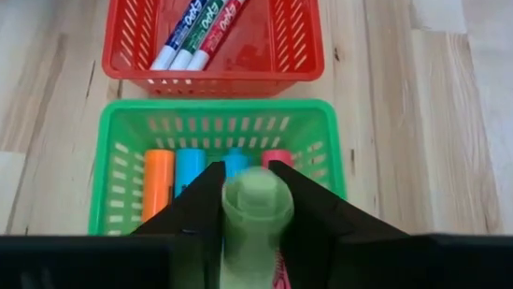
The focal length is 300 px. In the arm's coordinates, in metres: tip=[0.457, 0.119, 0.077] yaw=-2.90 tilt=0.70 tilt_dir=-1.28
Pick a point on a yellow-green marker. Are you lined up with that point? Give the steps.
Yellow-green marker: pixel (253, 209)
Spot straight below the gripper: (243, 200)
Gap right in the image ≈ 0.000 m
Gap up in the image ≈ -0.014 m
Image right, in the arm's axes = (cos(yaw), sin(yaw)) = (cos(-2.90), sin(-2.90)) = (-0.971, -0.239)
Image up, in the arm's axes = (-sin(yaw), cos(yaw)) = (0.239, -0.971)
Move = gap right × image right + gap up × image up = 0.000 × (-0.971, -0.239) + (-0.014) × (0.239, -0.971) = (-0.003, 0.014) m
Target = tip + move = (0.457, 0.119) + (-0.003, 0.014) = (0.454, 0.133) m
Length of the move = √((-0.003)² + 0.014²) = 0.014 m
Lined up (within 0.02 m)? 0.014 < 0.02, so yes
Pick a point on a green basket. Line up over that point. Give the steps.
Green basket: pixel (121, 153)
Spot straight below the gripper: (243, 200)
Gap right in the image ≈ -0.063 m
Gap up in the image ≈ 0.020 m
Image right, in the arm's axes = (cos(yaw), sin(yaw)) = (cos(-2.90), sin(-2.90)) = (-0.971, -0.239)
Image up, in the arm's axes = (-sin(yaw), cos(yaw)) = (0.239, -0.971)
Move = gap right × image right + gap up × image up = -0.063 × (-0.971, -0.239) + 0.020 × (0.239, -0.971) = (0.066, -0.004) m
Target = tip + move = (0.457, 0.119) + (0.066, -0.004) = (0.523, 0.115) m
Length of the move = √(0.066² + (-0.004)²) = 0.066 m
Already lined up (within 0.02 m)? 0.066 ≥ 0.02, so no
